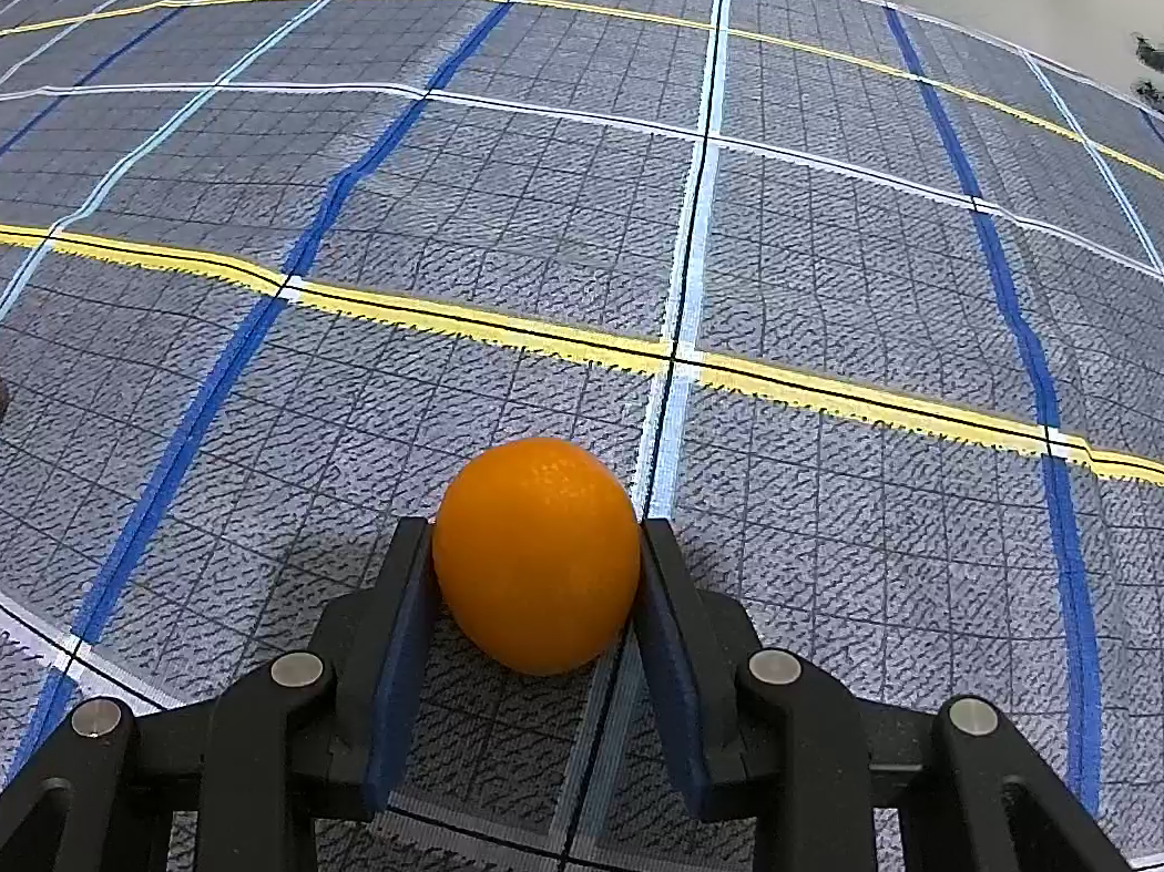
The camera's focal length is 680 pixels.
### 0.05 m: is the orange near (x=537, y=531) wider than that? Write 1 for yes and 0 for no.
0

